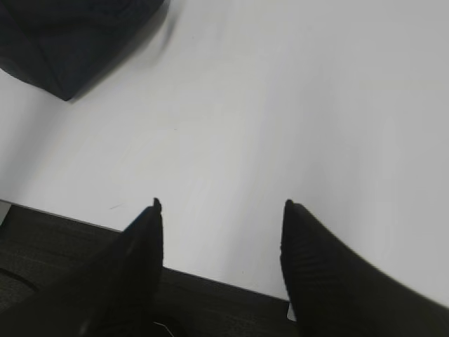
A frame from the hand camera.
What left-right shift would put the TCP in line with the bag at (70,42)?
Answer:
6.4 inches to the left
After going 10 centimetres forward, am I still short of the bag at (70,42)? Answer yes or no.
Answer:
yes
